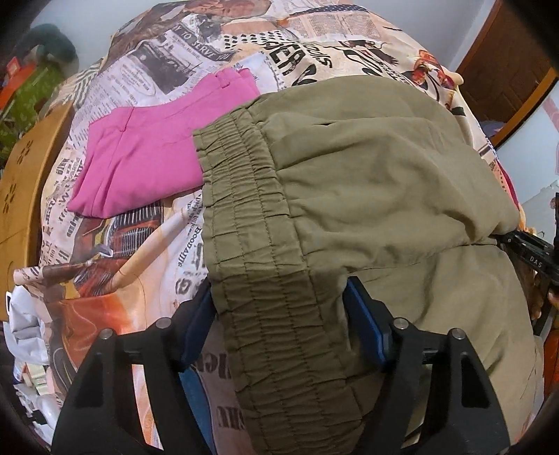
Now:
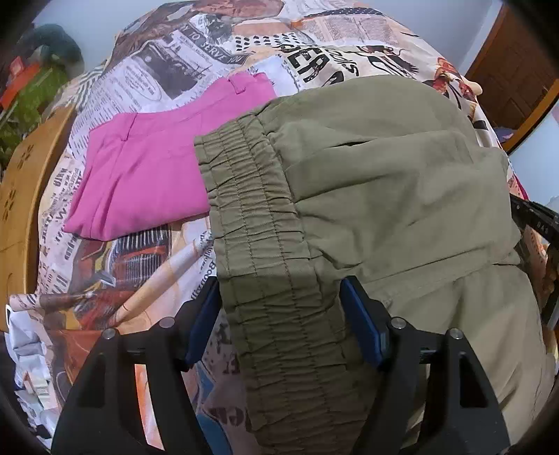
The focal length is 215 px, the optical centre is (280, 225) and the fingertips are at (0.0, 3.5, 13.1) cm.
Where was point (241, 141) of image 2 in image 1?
[234, 130]
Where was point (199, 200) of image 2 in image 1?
[189, 177]
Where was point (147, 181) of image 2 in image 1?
[144, 165]
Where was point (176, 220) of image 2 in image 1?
[168, 196]
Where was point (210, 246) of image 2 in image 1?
[195, 214]
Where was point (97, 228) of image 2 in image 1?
[98, 207]
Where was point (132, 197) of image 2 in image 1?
[130, 179]
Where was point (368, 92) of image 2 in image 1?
[343, 86]
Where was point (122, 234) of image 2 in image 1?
[120, 212]
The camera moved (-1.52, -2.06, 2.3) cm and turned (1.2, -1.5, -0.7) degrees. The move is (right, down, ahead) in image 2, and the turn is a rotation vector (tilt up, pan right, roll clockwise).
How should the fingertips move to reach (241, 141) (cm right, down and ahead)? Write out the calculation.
Match in image 1: (234, 130)
Lens distortion: too large to triangulate
Depth ≈ 13.1 cm
Right of the camera ≈ -2.5 cm
Down from the camera ≈ -5.4 cm
Offset = (right, down, depth) − fingertips = (-2.5, -5.4, 13.1) − (0.0, 3.5, 13.1) = (-2.5, -8.9, 0.0) cm
If I closed now, would that point be between the fingertips? no
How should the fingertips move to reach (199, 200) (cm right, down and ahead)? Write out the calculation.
Match in image 1: (189, 177)
Lens distortion: too large to triangulate
Depth ≈ 16.1 cm
Right of the camera ≈ -6.4 cm
Down from the camera ≈ -2.0 cm
Offset = (right, down, depth) − fingertips = (-6.4, -2.0, 16.1) − (0.0, 3.5, 13.1) = (-6.4, -5.5, 3.0) cm
If I closed now, would that point be between the fingertips? no
